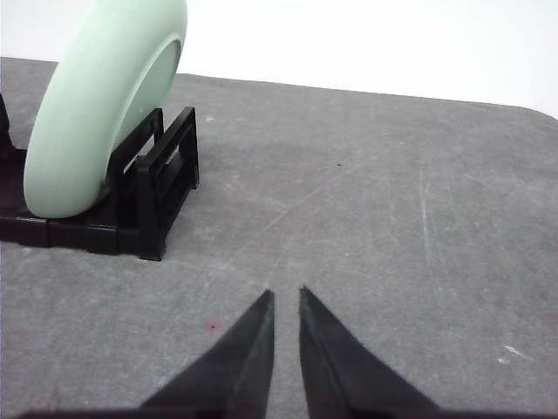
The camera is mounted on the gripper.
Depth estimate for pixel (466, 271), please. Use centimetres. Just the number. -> 31.6
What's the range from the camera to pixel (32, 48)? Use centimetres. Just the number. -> 67.2
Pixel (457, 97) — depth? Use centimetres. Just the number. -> 68.9
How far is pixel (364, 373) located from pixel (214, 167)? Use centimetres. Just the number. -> 36.5
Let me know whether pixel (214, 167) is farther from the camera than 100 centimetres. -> no
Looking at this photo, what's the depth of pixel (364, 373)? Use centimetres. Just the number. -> 7.7
